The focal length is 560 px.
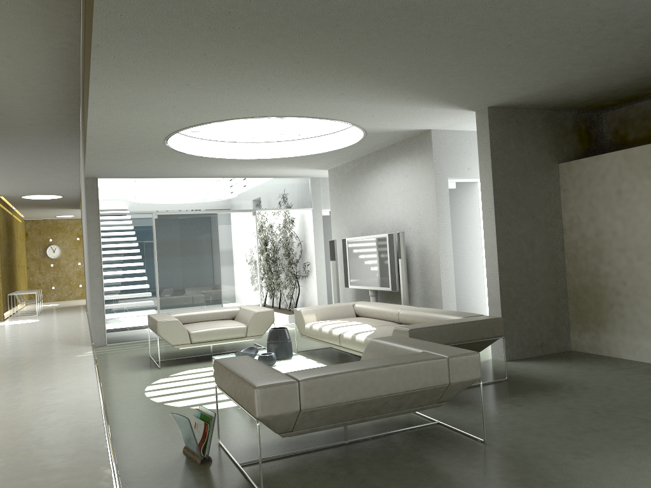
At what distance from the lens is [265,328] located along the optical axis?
7.26m

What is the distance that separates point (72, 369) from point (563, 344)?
5.87 m

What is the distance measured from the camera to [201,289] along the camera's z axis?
9644 millimetres

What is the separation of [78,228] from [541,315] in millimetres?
20773

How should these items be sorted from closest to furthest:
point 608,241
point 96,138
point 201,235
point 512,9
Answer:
1. point 512,9
2. point 608,241
3. point 96,138
4. point 201,235

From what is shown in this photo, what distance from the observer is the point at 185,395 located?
5.30 metres

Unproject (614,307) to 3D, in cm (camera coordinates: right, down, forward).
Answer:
(296, 65, 578)

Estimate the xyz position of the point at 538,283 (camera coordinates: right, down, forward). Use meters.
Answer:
(2.33, 0.43, 6.16)

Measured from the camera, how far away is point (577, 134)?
6.49 m

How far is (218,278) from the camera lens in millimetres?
9776

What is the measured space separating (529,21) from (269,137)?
4908mm

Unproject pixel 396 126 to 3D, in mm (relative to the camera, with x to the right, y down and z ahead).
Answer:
(840, -1390, 6680)

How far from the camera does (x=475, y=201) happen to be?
7.37 metres

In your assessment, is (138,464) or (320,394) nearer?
(320,394)

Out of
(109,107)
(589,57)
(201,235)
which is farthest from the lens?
(201,235)

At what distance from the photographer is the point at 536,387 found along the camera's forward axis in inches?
189

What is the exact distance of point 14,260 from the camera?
17.9 m

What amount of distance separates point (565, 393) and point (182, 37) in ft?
12.9

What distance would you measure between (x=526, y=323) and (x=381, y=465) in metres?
3.38

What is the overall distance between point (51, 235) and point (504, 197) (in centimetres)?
2079

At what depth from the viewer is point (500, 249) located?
598 centimetres

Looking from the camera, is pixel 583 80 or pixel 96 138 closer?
pixel 583 80

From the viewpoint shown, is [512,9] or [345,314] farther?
[345,314]
